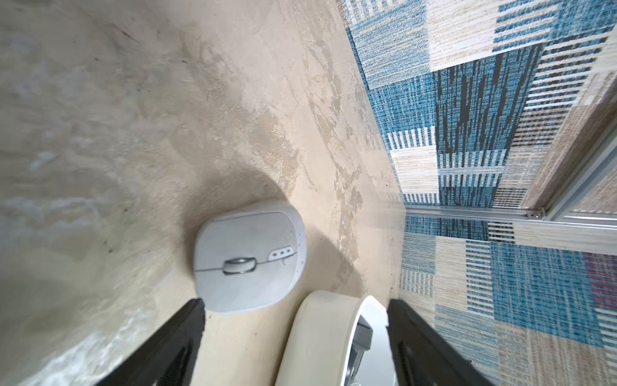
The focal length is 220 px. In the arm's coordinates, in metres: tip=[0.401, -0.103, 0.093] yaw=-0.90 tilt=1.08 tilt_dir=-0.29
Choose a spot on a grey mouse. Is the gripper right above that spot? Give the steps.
Grey mouse: pixel (249, 258)
Spot straight below the gripper: (233, 288)
Gap right in the picture ≈ 0.008 m
Gap up in the picture ≈ 0.014 m
Picture right, in the arm's axes = (cos(yaw), sin(yaw)) = (cos(-0.90), sin(-0.90)) = (0.622, -0.783)
Picture up, in the arm's axes = (-sin(yaw), cos(yaw)) = (0.783, 0.622)
Move = gap right × picture right + gap up × picture up = 0.008 × (0.622, -0.783) + 0.014 × (0.783, 0.622) = (0.016, 0.002) m
Goal = tip + move = (0.401, -0.103) + (0.016, 0.002) = (0.417, -0.101) m
Length of the move = √(0.016² + 0.002²) = 0.016 m
Lined up (within 0.02 m)? 0.016 < 0.02, so yes
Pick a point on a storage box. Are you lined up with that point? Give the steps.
Storage box: pixel (320, 333)
Spot straight below the gripper: (233, 288)
Gap right in the picture ≈ 0.088 m
Gap up in the picture ≈ -0.061 m
Picture right, in the arm's axes = (cos(yaw), sin(yaw)) = (cos(-0.90), sin(-0.90)) = (0.622, -0.783)
Picture up, in the arm's axes = (-sin(yaw), cos(yaw)) = (0.783, 0.622)
Move = gap right × picture right + gap up × picture up = 0.088 × (0.622, -0.783) + (-0.061) × (0.783, 0.622) = (0.007, -0.107) m
Goal = tip + move = (0.401, -0.103) + (0.007, -0.107) = (0.408, -0.210) m
Length of the move = √(0.007² + (-0.107)²) = 0.107 m
Lined up (within 0.02 m)? 0.107 ≥ 0.02, so no
